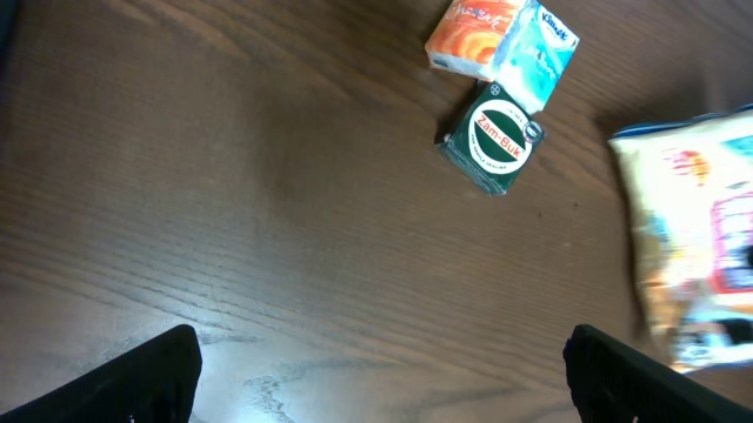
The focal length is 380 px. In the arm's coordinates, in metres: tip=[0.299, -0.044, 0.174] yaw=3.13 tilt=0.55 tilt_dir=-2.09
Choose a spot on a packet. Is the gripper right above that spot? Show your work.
Packet: at (686, 159)
Going straight down, the gripper lands at: (301, 263)
Error right in the picture ≈ 0.302 m
Error up in the picture ≈ 0.085 m
Picture right, in the arm's axes = (cos(yaw), sin(yaw)) = (cos(3.13), sin(3.13)) = (-1.000, 0.012)
Picture up, in the arm's axes = (-sin(yaw), cos(yaw)) = (-0.012, -1.000)
Move = error right × picture right + error up × picture up = 0.302 × (-1.000, 0.012) + 0.085 × (-0.012, -1.000) = (-0.303, -0.081) m
New position = tip + move = (0.299, -0.044) + (-0.303, -0.081) = (-0.004, -0.125) m
Length of the move = √((-0.303)² + (-0.081)²) = 0.314 m
Lined up (within 0.02 m)? 0.314 ≥ 0.02, so no
